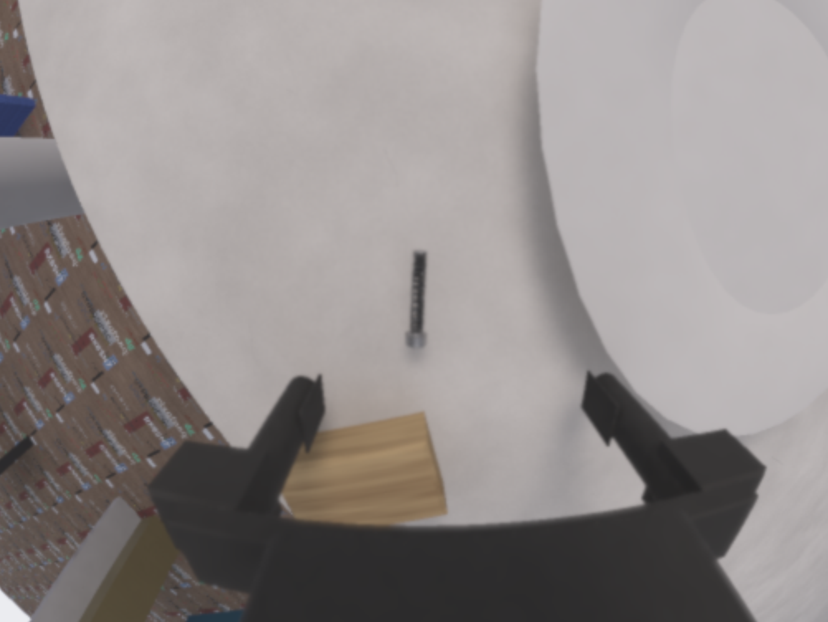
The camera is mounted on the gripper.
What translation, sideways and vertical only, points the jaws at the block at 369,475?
left: 25 mm and down: 22 mm
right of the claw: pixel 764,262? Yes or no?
yes
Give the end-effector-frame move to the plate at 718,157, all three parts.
right: 85 mm, up: 72 mm and forward: 9 mm
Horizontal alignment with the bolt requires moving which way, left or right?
left
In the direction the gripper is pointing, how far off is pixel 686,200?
9 mm
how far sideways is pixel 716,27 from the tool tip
right: 88 mm
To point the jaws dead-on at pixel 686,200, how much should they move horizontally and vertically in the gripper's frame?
right: 71 mm and up: 56 mm
